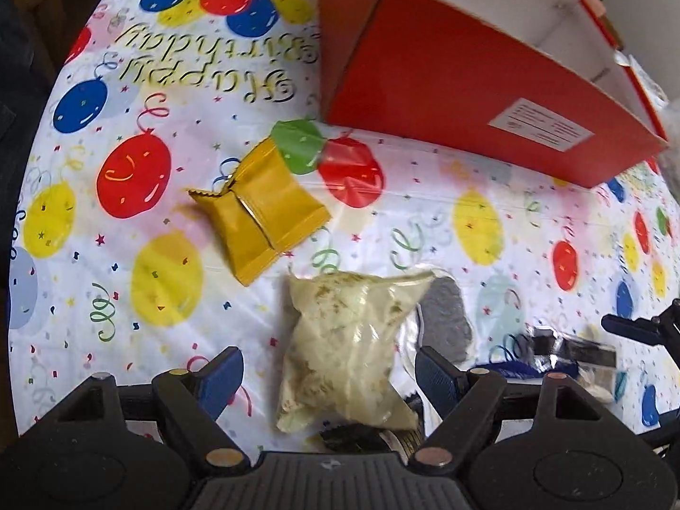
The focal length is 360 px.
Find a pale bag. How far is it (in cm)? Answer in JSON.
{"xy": [350, 348], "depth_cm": 13.9}
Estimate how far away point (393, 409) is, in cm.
13.9
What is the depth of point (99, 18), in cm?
18.8
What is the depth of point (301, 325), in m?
0.14
